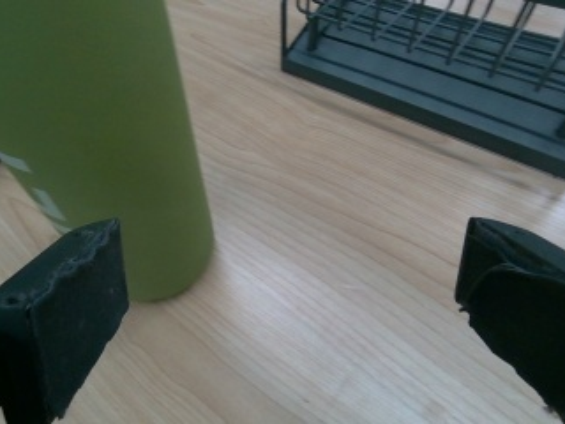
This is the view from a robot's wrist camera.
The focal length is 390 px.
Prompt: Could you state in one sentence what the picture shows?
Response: The picture shows a light wood-grain surface with a green cylinder and a dark wire rack, seen between two black gripper fingers.

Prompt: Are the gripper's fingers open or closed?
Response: The gripper's fingers are open.

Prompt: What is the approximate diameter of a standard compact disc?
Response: About 12 centimetres

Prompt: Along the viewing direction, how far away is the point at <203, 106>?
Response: 30.4 centimetres

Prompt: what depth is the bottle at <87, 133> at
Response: 10.9 centimetres

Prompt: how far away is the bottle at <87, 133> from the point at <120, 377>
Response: 12.6 centimetres

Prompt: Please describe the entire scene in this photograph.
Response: A green cylindrical object with pale markings stands on a light wood-grain surface at the left. A dark rack with wire bars is partly visible at the upper right. Two black gripper fingers extend into the view from the left and right edges.

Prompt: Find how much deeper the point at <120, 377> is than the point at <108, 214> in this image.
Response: 4.3 centimetres

